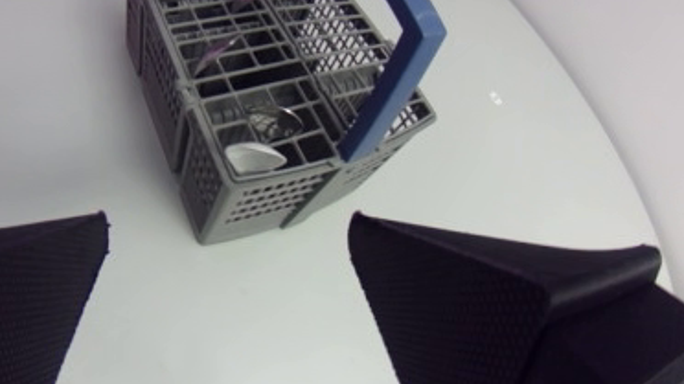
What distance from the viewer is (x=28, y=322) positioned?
5.8 centimetres

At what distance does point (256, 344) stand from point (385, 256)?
21.9 centimetres

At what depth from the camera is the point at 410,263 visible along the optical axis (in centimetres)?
8.4

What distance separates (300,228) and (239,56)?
0.494ft

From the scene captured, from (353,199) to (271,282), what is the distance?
10.4 centimetres

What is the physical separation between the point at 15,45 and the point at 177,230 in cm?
23.5

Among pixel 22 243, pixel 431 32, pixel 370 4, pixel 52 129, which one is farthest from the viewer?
pixel 370 4

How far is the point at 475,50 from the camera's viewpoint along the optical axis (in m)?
0.548

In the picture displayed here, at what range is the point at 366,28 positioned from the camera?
280 millimetres

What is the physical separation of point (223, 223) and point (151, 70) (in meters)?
0.126

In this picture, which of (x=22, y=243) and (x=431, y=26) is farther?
(x=431, y=26)

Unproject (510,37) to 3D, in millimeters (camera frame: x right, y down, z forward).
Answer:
(288, -232, 615)

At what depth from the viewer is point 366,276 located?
0.337ft

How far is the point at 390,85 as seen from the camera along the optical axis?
171 mm

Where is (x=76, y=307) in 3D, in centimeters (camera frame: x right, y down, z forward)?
(-5.7, 2.9, 7.9)

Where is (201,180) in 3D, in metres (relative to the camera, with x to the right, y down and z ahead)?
(-0.079, -0.005, 0.228)

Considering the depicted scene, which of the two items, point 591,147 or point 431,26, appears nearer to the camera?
point 431,26

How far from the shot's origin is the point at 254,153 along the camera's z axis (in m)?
0.208

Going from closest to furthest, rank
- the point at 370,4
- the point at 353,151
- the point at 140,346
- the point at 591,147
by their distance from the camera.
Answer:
the point at 353,151
the point at 140,346
the point at 370,4
the point at 591,147

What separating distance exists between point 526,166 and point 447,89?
13.9 centimetres

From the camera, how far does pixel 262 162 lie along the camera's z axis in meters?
0.211

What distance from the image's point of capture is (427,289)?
0.257 feet

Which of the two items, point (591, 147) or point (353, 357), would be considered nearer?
point (353, 357)
